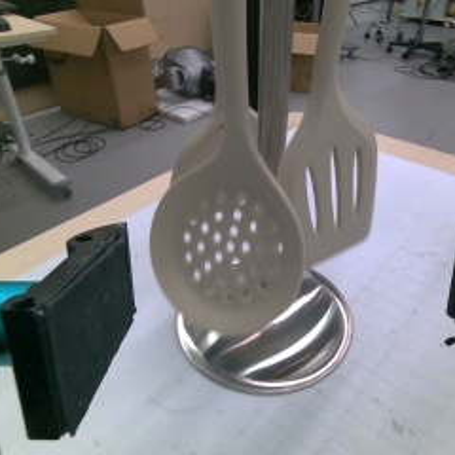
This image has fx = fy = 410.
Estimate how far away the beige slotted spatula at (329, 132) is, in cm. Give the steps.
True size: about 4.3 cm
Endpoints: (294, 132), (372, 132)
Size in pixels = 372 - 294 = 78 px
Distance from the camera = focal length * true size / size in pixels = 410 * 4.3 / 78 = 22.6 cm
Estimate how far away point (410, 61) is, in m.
3.31
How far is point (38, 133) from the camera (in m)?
2.21
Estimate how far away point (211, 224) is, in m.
0.22
